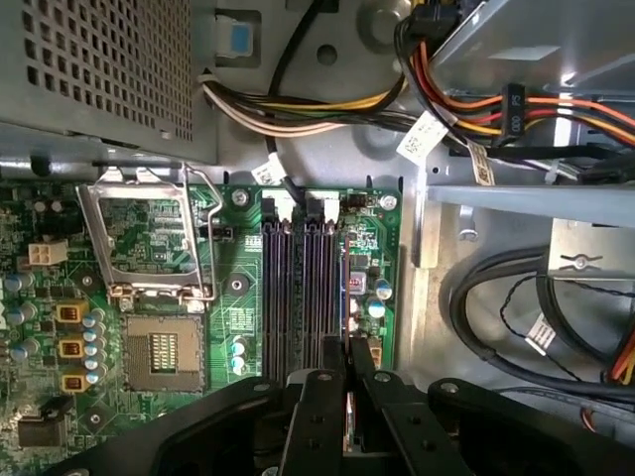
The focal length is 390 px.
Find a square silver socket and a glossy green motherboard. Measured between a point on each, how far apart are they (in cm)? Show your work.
Square silver socket: at (160, 349), depth ≈ 20.0 cm
Glossy green motherboard: at (60, 258), depth ≈ 18.7 cm
Offset in the image plane ≈ 6.4 cm
Depth offset = 20.0 - 18.7 = 1.3 cm
Distance = sqrt(offset in the image plane^2 + depth offset^2) = sqrt(6.4^2 + 1.3^2) = 6.5 cm
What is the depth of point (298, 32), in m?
0.188
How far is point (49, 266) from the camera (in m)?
0.192
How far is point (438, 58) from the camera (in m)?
0.142
